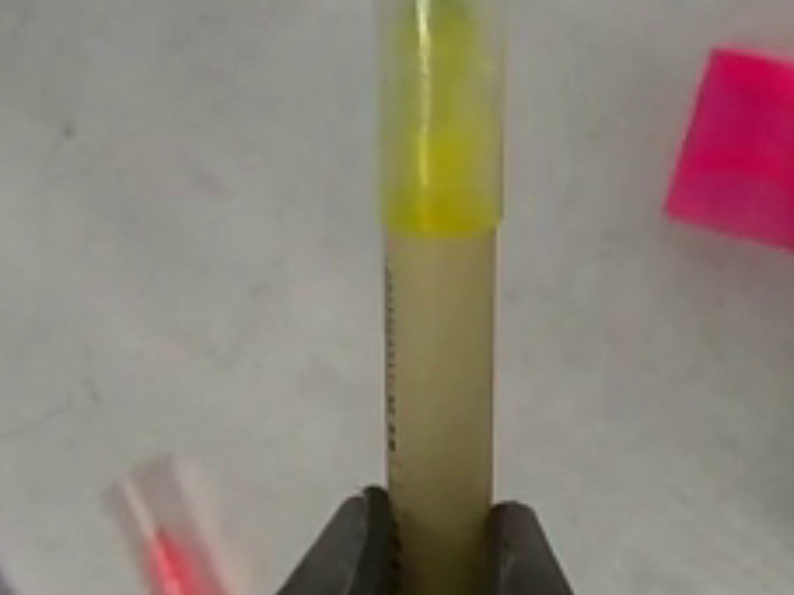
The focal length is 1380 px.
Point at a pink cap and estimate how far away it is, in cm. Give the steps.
Position in the image: (760, 145)
Opposite edges: (734, 236), (783, 61)
Size in the image = √((783 - 734)² + (236 - 61)²) = 182 px
Actual size ≈ 3.0 cm
Depth = focal length × actual size / size in the image = 1380 × 3.0 / 182 = 22.7 cm
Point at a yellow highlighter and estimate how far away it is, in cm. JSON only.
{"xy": [442, 477], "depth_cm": 13.3}
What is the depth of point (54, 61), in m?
0.30
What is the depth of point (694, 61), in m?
0.25
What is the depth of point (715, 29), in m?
0.24
